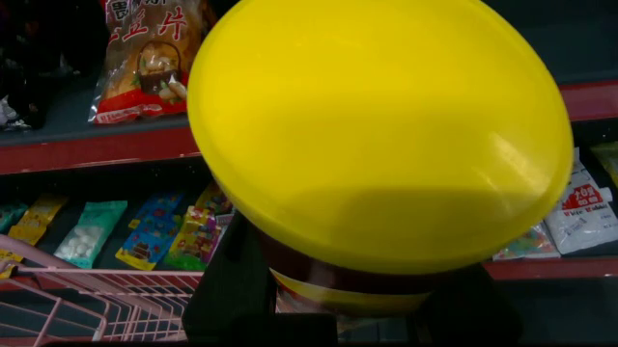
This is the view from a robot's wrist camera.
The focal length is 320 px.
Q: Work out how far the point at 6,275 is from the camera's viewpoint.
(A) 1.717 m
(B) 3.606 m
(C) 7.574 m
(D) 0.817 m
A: D
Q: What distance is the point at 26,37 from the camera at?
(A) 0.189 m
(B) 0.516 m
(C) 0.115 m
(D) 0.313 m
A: B
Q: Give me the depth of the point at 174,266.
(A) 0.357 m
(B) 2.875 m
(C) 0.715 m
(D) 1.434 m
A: C
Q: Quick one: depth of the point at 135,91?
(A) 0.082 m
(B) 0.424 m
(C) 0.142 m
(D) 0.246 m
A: B
